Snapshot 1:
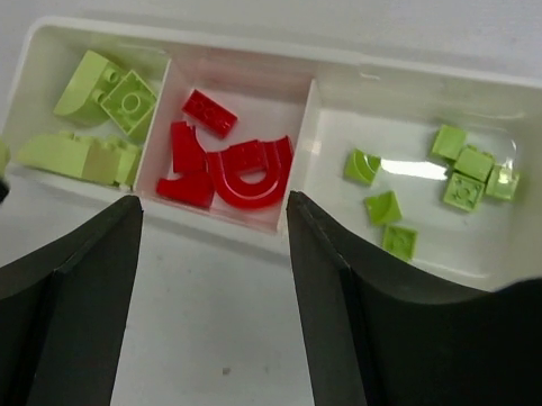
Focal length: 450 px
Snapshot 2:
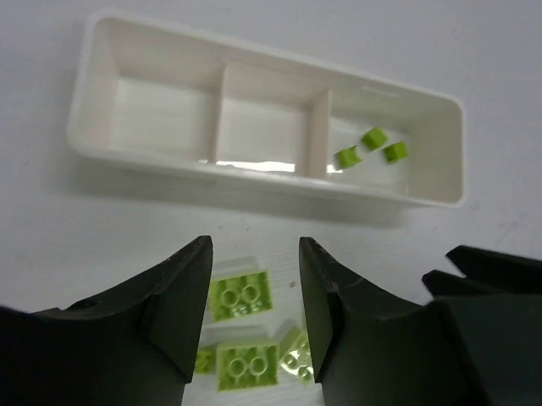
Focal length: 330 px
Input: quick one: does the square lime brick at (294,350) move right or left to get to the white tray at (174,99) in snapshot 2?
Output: Left
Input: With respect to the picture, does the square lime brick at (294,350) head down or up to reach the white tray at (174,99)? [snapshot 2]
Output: Up
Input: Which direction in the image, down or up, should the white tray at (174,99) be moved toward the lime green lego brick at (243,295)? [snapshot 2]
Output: Down
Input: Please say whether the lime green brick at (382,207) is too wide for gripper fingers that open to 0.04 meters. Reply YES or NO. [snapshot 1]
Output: NO
